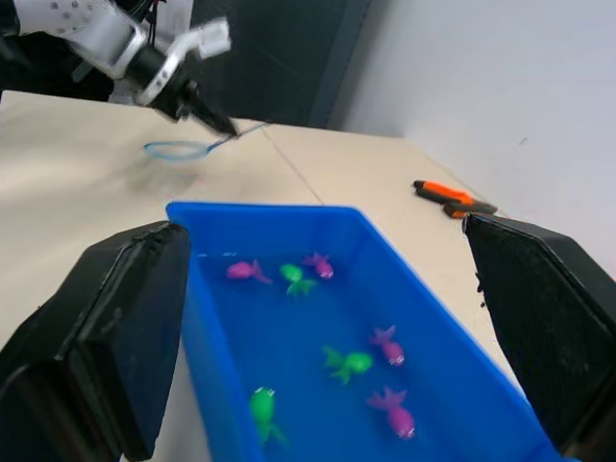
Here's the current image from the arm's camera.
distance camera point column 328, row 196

Looks like 23.6 in.

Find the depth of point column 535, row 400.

Estimated at 2.9 in.

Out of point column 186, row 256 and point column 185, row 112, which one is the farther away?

My answer is point column 185, row 112.

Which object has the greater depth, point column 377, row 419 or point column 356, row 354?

Point column 356, row 354 lies farther out.

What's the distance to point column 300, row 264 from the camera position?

Point column 300, row 264 sits about 15.9 in away.

